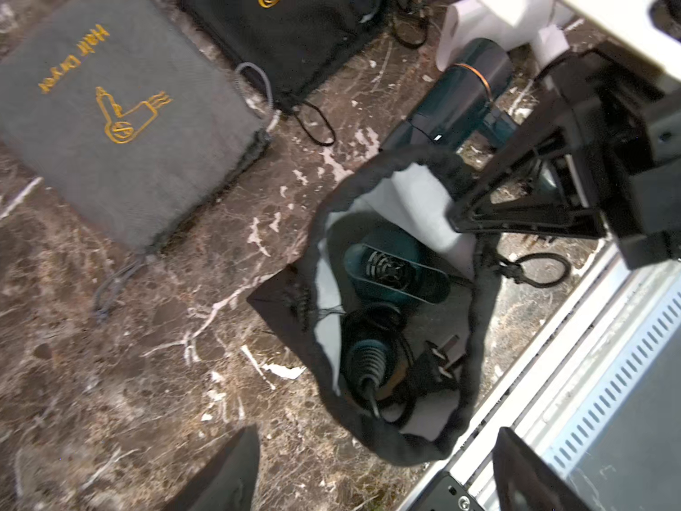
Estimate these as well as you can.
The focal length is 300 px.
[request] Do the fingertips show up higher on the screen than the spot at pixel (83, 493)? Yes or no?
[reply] Yes.
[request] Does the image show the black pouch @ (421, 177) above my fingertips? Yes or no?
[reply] Yes.
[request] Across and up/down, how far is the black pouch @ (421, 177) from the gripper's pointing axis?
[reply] Right by 26 millimetres; up by 56 millimetres.
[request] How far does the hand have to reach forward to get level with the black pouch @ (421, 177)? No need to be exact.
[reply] Approximately 106 millimetres.
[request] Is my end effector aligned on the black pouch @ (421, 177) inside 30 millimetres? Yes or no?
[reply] No.
